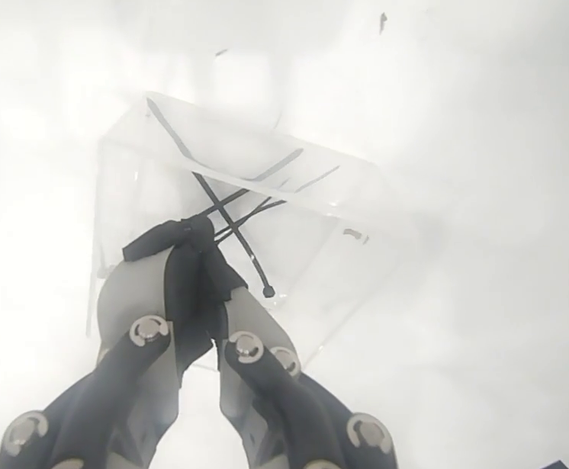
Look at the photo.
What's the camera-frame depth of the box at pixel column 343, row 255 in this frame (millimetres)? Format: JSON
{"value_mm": 168}
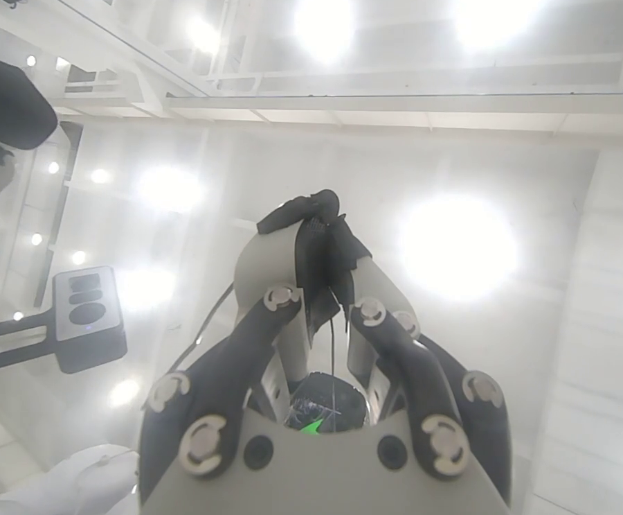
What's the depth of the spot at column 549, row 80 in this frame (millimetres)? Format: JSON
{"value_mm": 2604}
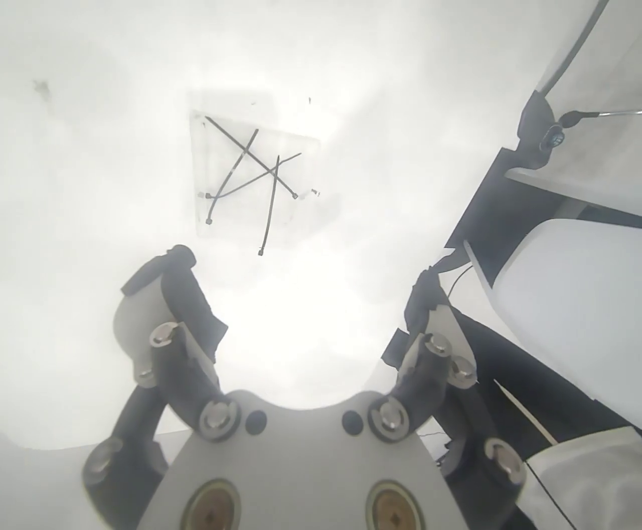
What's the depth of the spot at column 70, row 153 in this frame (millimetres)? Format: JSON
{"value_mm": 175}
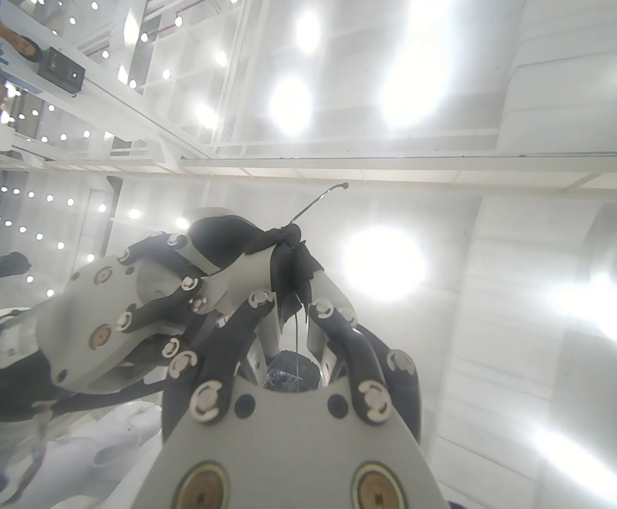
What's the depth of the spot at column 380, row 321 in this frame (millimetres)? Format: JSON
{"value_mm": 3272}
